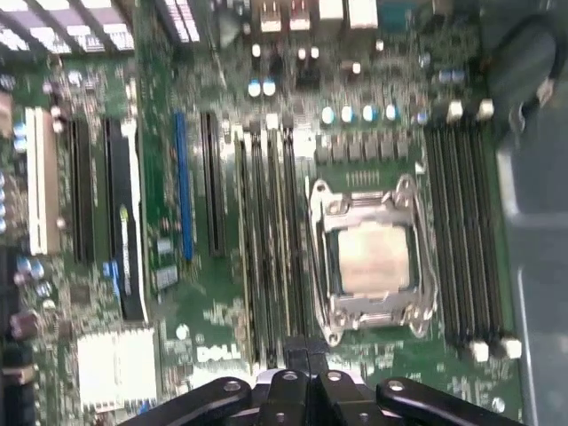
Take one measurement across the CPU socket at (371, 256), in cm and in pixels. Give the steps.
True span ≈ 8.4 cm
Edge pixels: (365, 192), (379, 327)
Apparent span = √((379 - 365)² + (327 - 192)²) = 136 px
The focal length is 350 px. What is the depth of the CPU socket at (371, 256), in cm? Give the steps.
Distance = focal length × true span / apparent span = 350 × 8.4 / 136 = 21.6 cm
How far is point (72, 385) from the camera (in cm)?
21.1
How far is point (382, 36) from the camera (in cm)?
23.3
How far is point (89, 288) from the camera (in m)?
0.215
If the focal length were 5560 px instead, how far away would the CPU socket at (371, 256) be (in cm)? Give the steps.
Distance = focal length × true span / apparent span = 5560 × 8.4 / 136 = 343.4 cm
